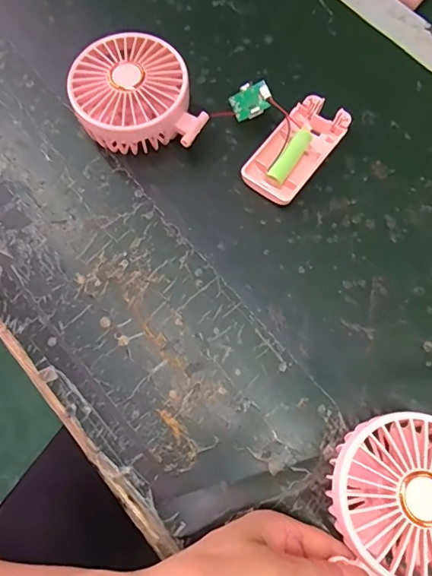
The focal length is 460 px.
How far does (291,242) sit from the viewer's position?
0.34 m

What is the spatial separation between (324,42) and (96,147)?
21.8 centimetres

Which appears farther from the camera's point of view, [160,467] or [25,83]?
[25,83]

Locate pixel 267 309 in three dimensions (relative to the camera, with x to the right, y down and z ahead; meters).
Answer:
(0.037, 0.015, 0.325)

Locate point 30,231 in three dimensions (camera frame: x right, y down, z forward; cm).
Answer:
(-13.9, -4.2, 34.3)

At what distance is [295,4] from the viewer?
410 mm

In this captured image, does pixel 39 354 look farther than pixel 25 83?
No

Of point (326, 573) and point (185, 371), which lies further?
point (185, 371)

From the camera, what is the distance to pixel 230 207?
1.137ft

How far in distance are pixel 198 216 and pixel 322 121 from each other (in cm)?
12.8

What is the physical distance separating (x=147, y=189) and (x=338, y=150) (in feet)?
0.51

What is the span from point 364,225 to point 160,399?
197 millimetres

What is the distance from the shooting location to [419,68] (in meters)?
0.39

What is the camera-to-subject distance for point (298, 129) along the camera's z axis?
1.174 ft

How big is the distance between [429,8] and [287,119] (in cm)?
21.0

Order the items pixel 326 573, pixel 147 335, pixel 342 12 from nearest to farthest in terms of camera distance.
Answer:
pixel 326 573 → pixel 147 335 → pixel 342 12

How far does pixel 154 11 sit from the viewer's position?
403 millimetres

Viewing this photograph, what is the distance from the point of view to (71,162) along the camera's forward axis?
36.3 centimetres

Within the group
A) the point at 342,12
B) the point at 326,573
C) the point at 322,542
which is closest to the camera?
the point at 326,573

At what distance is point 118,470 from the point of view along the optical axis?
0.957ft

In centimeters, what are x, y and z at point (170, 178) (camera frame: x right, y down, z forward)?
(-3.5, -8.5, 35.7)

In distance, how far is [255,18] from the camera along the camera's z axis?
411 millimetres

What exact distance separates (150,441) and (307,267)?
0.16m
